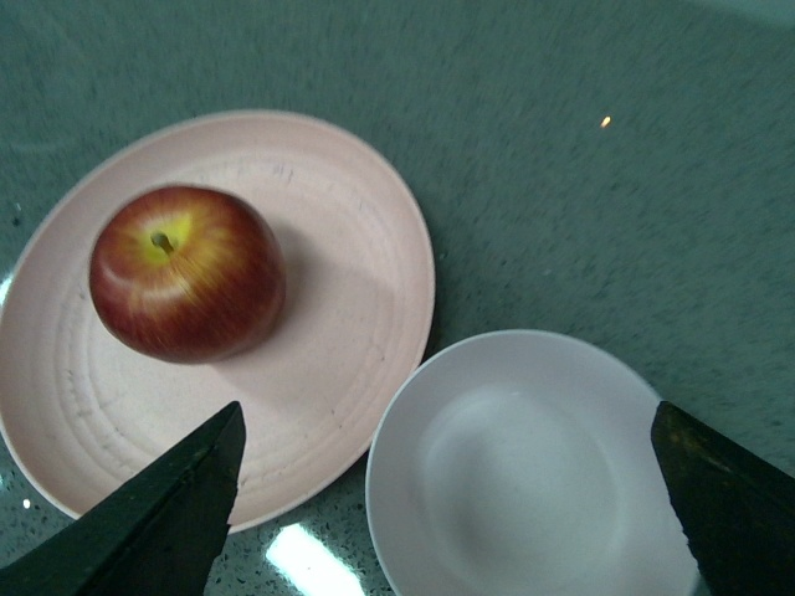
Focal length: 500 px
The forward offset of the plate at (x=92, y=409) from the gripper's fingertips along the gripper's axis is 11 cm.
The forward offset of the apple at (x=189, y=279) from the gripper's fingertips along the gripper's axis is 9 cm.
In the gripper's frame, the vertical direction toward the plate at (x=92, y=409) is down.
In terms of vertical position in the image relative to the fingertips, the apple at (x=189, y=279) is further up.
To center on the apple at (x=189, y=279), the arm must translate left.
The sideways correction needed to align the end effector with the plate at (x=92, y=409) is 16 cm to the left.
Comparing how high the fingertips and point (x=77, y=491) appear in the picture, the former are higher.
